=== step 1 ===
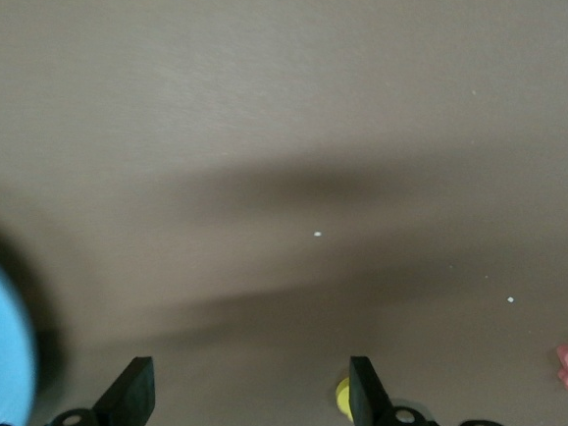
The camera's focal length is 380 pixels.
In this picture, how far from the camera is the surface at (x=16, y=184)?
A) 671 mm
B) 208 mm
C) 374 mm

B

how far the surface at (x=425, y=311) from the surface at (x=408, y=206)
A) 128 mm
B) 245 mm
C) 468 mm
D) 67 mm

D

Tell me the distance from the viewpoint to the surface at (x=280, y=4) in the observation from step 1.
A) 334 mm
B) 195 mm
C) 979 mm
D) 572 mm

B

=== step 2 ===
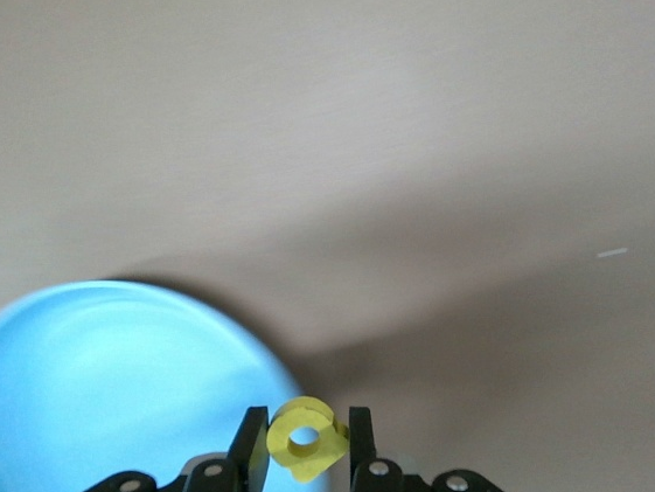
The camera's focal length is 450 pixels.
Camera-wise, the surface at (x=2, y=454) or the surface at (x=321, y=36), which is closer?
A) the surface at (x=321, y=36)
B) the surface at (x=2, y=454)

A

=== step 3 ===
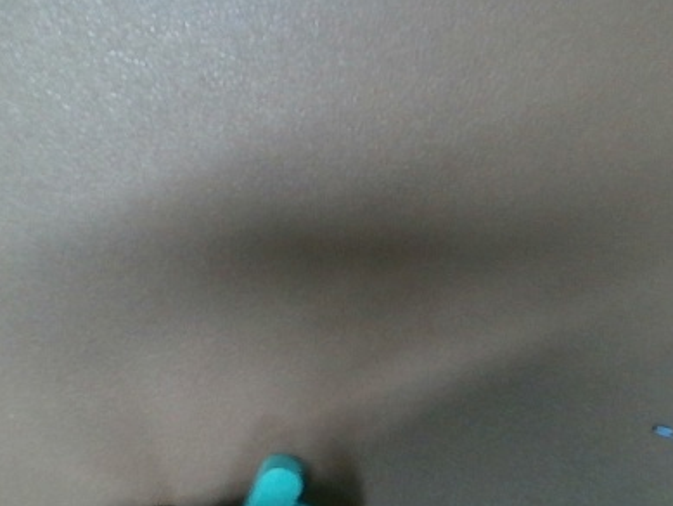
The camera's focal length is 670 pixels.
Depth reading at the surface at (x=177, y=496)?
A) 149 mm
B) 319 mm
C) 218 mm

A

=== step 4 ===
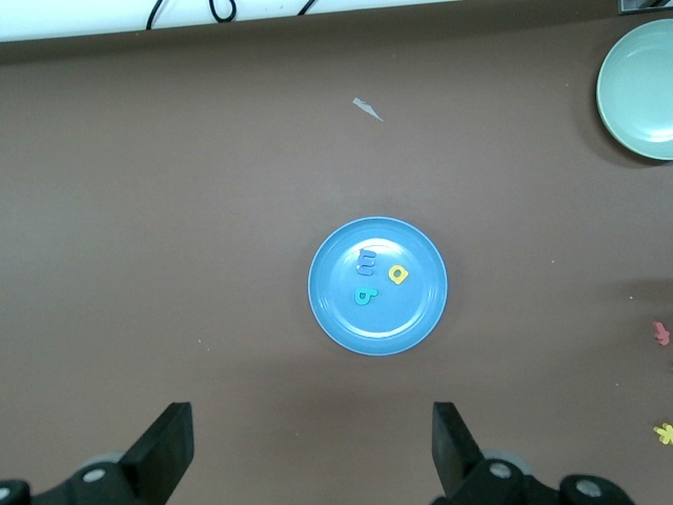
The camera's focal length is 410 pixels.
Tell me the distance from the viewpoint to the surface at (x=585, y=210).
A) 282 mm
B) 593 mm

B

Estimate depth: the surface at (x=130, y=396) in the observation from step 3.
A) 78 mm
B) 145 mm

B

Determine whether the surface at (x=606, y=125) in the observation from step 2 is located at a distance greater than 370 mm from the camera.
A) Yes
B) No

B

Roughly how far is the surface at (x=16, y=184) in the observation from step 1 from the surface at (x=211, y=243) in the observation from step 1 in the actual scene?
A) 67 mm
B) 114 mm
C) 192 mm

B

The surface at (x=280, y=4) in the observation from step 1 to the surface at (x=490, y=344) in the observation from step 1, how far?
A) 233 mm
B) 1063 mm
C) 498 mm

A

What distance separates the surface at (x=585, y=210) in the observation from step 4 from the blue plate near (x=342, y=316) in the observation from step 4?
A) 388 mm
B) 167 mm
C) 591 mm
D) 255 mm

A

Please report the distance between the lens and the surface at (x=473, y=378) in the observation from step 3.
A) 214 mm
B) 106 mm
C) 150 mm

C

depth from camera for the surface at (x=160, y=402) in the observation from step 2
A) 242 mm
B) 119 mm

A

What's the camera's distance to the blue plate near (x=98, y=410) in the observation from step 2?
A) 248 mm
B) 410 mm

A

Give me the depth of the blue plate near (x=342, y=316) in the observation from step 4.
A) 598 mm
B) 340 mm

A

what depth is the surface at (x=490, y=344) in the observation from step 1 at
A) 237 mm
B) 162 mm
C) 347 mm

A

